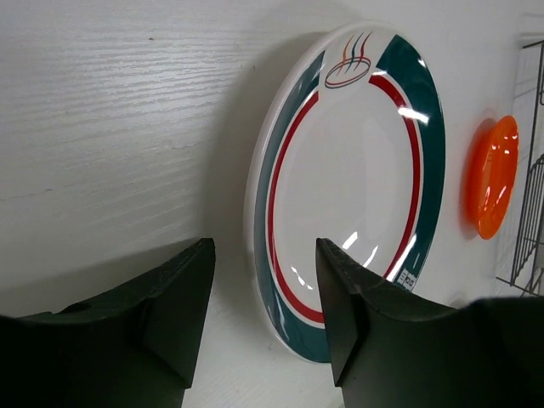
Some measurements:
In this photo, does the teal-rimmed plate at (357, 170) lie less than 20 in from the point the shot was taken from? Yep
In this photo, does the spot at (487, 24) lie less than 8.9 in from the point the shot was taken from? Nope
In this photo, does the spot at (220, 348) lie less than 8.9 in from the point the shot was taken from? Yep
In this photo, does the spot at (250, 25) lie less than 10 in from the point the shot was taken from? Yep
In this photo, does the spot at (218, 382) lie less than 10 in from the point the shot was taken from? Yep
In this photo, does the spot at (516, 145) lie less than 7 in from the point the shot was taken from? Nope
